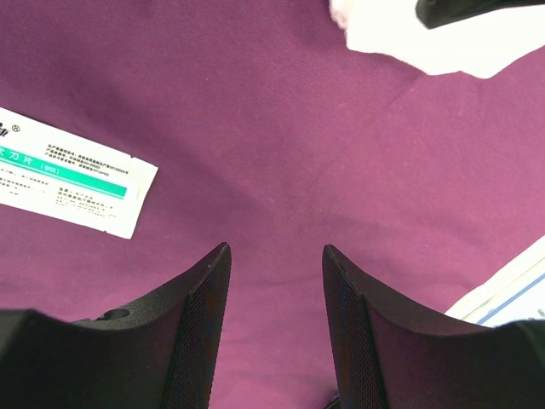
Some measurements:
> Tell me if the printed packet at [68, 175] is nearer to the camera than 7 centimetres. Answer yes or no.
no
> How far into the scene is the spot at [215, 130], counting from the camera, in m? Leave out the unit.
0.174
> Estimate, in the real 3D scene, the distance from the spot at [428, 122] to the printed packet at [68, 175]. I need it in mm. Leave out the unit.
201
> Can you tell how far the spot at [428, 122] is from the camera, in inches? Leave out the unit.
7.8
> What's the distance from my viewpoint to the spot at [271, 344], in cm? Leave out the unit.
26.3
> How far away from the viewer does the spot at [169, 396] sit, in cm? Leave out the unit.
6.9
